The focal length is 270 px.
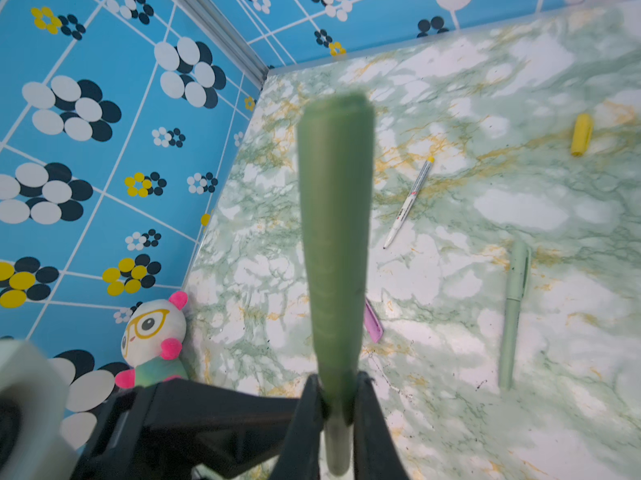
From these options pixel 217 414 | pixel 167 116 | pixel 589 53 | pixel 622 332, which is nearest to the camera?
pixel 217 414

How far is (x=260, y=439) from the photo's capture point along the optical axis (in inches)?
5.70

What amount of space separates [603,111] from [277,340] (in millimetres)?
472

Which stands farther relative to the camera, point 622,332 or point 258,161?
point 258,161

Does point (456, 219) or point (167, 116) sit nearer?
point (456, 219)

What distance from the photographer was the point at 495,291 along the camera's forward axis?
0.913 feet

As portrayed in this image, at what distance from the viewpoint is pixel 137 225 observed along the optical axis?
0.57 metres

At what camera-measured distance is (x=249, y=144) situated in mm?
605

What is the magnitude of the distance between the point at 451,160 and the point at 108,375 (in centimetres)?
74.6

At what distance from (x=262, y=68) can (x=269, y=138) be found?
23.1 cm

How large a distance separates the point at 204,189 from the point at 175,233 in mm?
117

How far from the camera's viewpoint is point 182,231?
64.3 cm

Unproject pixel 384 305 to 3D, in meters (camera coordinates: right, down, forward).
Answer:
(0.081, 0.077, 0.340)

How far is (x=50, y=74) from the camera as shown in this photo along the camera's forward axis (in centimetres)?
43.9

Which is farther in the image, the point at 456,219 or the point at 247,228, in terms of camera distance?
the point at 247,228

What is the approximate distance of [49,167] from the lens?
0.46 metres

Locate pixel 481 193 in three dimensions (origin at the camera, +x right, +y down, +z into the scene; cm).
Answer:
(19.0, -5.2, 31.1)

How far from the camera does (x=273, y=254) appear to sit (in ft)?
1.55

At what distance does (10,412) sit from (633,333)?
36.9 cm

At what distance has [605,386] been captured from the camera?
21.7cm

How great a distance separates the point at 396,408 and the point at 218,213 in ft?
1.58

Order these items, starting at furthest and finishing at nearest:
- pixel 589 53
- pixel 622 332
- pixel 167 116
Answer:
pixel 167 116 > pixel 589 53 > pixel 622 332

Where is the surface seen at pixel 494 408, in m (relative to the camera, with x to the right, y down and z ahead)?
(0.165, 0.150, 0.255)
